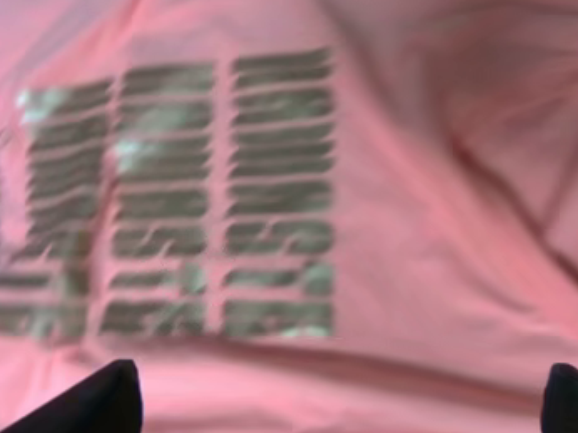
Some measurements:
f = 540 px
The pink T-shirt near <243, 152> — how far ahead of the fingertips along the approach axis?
225 mm
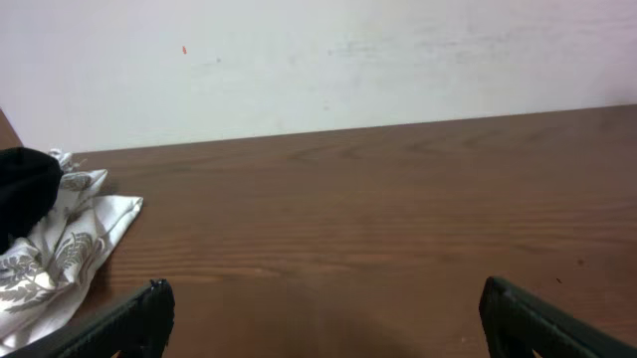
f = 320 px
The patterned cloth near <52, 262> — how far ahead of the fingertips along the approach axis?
178 mm
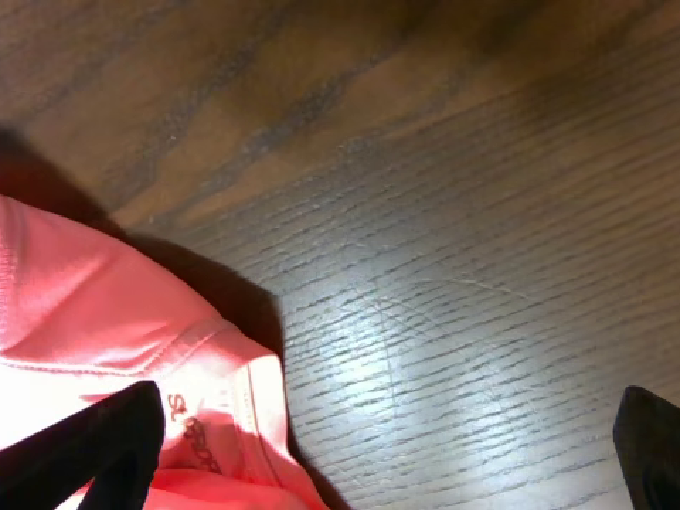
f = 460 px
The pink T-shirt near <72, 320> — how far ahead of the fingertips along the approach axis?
47 mm
